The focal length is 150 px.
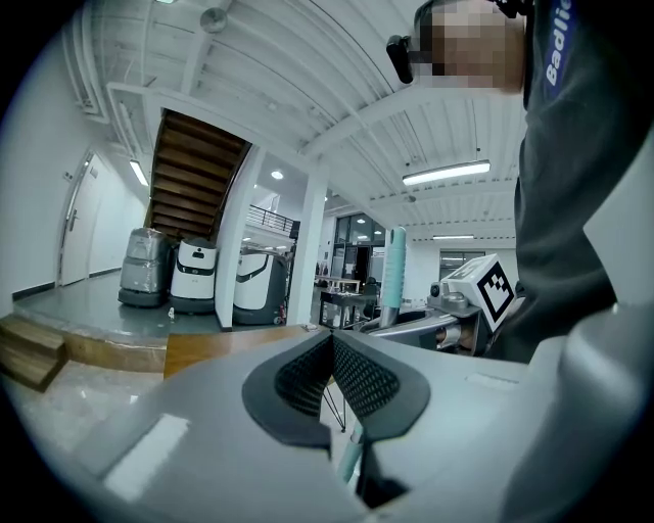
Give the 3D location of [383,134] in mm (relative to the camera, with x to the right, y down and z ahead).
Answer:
(654, -1461, 1515)

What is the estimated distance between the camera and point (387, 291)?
170 mm

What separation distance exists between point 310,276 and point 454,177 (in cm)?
273.5

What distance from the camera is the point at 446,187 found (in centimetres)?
220.1

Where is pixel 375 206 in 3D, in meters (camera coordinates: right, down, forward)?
(1.005, -1.060, 3.194)

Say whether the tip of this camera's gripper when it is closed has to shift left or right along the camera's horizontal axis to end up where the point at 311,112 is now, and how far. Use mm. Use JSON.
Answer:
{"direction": "left", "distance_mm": 210}

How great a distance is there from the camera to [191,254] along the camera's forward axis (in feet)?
5.370

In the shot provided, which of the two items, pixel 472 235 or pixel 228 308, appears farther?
pixel 472 235

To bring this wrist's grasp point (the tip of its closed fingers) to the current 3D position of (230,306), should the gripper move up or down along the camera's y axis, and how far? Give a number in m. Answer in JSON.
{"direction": "down", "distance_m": 0.519}

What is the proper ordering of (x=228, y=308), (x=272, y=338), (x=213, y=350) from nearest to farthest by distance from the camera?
(x=213, y=350) < (x=272, y=338) < (x=228, y=308)

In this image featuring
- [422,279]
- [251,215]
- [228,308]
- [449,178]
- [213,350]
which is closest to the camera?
[213,350]

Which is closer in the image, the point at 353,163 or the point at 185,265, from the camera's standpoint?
the point at 185,265

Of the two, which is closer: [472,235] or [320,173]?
[320,173]

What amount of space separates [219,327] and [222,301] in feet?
1.103

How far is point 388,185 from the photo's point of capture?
258.3 cm

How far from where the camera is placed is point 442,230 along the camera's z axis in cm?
385.0

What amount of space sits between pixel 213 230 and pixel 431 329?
353.1 cm

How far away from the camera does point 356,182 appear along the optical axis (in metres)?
2.674

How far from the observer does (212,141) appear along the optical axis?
1.468 metres

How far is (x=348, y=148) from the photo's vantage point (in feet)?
6.158

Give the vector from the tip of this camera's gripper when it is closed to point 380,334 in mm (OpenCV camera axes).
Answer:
(45, 28, 34)

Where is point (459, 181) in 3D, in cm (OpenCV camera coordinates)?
(217.3, -124.3, 197.4)

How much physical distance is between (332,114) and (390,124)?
2.168ft

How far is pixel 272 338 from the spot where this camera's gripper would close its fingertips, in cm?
88.7

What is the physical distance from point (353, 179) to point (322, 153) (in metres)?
0.781

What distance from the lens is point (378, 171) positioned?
224.1 centimetres

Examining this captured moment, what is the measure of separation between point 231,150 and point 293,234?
1661 millimetres
